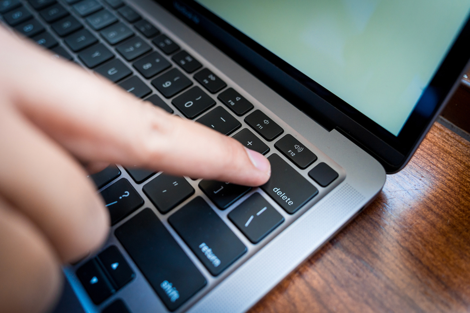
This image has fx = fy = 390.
### Report the point-to-point distance between the question mark key at (x=121, y=200) and pixel (x=152, y=185). Give it in millimetres. Reply in plain English.
The segment joining the question mark key at (x=121, y=200) and pixel (x=152, y=185) has a length of 12 mm.

### Nearer to camera: the question mark key at (x=121, y=200), or pixel (x=54, y=103)? Reply in plain English.
When the question mark key at (x=121, y=200) and pixel (x=54, y=103) are compared by distance to the camera, the closer is pixel (x=54, y=103).

### The black keycap at (x=207, y=236) — depth (millimetres)? Reply in plain English.
In camera coordinates, the black keycap at (x=207, y=236) has a depth of 132 mm.

